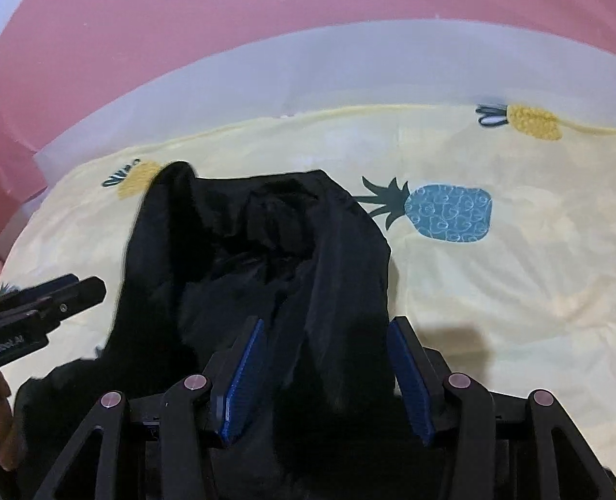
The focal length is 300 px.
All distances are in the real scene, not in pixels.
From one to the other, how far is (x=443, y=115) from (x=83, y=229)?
0.66 metres

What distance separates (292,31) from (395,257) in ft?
1.26

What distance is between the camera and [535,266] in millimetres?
235

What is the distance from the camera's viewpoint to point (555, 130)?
0.35 metres

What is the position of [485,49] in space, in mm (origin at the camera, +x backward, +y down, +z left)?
(-336, -323, -276)

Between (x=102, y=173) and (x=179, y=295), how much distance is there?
53.9 cm

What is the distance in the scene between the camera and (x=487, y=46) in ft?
1.08

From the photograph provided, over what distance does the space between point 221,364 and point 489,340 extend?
0.696 feet

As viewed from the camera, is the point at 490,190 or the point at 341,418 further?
the point at 490,190

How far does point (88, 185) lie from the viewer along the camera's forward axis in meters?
0.55

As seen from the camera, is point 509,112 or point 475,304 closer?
point 475,304

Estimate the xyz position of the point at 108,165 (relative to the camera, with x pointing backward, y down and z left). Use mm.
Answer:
(-575, -197, 475)

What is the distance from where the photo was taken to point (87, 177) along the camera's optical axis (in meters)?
0.57

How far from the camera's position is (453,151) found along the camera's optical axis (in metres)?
0.36

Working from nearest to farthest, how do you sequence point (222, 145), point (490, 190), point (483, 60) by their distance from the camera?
point (490, 190), point (483, 60), point (222, 145)

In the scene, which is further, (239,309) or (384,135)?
(384,135)

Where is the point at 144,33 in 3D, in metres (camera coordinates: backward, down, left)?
(-0.391, -0.404, 0.314)

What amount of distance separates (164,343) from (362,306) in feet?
0.52

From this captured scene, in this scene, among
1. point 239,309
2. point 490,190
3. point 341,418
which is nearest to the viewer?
point 341,418

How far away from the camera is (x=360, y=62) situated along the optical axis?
16.08 inches

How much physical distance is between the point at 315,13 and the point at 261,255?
0.39m

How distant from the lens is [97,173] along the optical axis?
56.9 centimetres

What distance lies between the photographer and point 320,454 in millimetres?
133
